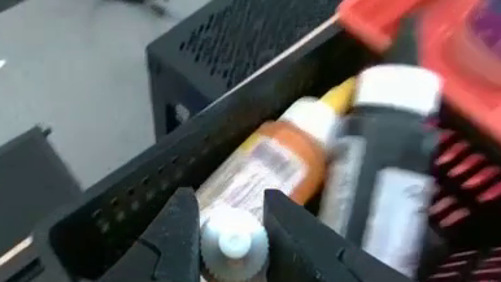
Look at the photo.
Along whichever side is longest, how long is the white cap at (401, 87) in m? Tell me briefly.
close to 0.029m

